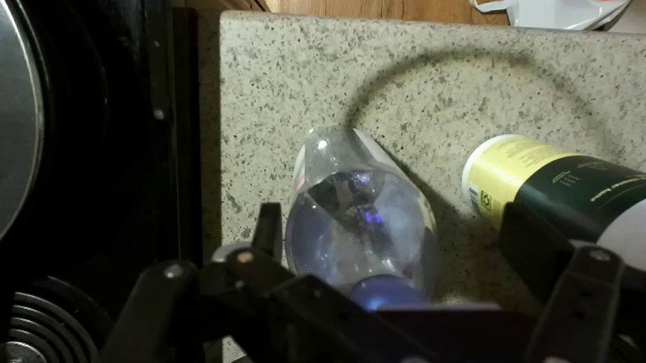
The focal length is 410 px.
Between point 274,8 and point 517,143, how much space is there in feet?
3.134

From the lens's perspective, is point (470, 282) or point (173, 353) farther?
point (470, 282)

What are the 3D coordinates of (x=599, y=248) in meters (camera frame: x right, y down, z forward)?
(0.082, 0.020, 0.122)

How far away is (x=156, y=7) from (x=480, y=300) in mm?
395

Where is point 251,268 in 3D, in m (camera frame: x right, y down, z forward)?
(-0.020, 0.024, 0.111)

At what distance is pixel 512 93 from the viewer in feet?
1.205

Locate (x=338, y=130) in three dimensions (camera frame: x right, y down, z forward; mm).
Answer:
(13, -45, 352)

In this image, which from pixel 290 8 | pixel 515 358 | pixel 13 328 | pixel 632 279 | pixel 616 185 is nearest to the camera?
pixel 515 358

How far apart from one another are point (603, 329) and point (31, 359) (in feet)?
1.362

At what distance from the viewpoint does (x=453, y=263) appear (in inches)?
15.93

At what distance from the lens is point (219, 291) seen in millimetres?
111

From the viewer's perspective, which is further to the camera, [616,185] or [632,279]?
[616,185]

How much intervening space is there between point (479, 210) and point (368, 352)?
1.003ft

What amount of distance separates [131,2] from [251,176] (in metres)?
0.166

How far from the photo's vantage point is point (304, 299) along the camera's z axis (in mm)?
90

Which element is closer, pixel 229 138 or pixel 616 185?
pixel 616 185

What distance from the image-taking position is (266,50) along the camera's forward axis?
1.147 ft

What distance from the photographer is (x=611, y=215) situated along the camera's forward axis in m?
0.205

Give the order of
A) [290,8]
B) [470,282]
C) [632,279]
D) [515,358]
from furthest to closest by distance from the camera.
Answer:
[290,8] > [470,282] > [632,279] > [515,358]

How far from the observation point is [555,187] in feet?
0.830

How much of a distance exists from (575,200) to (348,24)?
22.3 cm

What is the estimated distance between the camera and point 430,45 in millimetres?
354

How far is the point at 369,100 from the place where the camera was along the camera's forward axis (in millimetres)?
363
